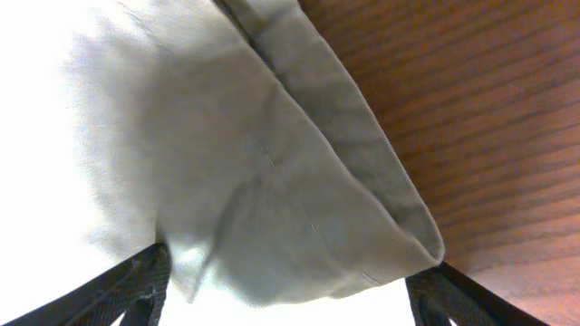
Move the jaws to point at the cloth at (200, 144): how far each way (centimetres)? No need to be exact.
left by 3 cm, then up by 3 cm
